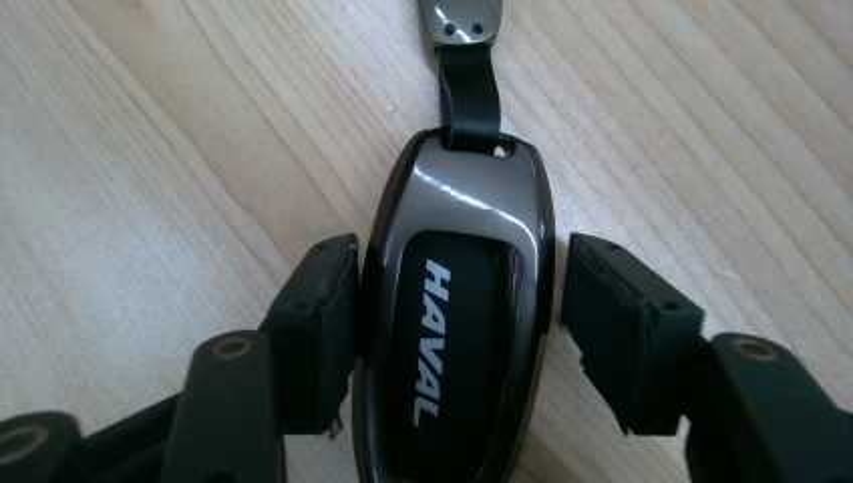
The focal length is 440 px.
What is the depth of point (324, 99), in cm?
11.2
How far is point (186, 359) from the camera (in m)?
0.11
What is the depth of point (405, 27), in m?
0.11
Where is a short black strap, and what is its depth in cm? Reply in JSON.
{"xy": [469, 95], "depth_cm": 9.3}
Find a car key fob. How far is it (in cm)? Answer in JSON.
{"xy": [457, 333], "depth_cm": 7.9}
